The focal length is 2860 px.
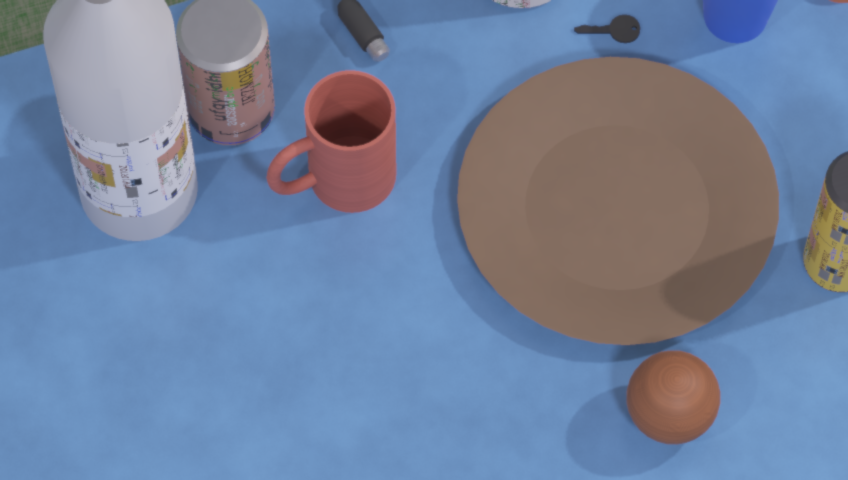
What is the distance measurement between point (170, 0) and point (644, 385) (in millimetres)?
1023

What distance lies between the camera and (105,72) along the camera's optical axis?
6.232 feet

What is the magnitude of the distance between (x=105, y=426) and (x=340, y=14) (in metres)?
0.372

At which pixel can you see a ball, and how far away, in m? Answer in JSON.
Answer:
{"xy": [673, 397], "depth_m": 1.995}

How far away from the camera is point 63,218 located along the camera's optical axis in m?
2.125

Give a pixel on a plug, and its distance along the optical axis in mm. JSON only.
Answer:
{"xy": [363, 29], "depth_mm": 2173}

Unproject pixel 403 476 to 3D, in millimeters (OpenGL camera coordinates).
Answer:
(-15, -168, -2037)

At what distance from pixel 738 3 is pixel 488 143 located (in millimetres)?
212

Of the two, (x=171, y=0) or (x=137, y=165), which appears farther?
(x=171, y=0)

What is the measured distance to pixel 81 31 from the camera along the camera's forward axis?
1885mm

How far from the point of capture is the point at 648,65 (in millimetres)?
2161

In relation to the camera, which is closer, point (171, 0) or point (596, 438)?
point (596, 438)

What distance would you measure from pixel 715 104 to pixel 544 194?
147 mm

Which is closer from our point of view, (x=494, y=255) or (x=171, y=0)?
(x=494, y=255)

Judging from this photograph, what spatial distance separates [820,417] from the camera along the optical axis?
2057 mm

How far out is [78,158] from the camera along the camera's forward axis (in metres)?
2.027

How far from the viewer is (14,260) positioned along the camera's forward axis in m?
2.110

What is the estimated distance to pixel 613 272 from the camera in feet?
6.898

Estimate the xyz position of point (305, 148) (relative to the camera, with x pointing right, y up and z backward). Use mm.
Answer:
(-85, 66, -2055)
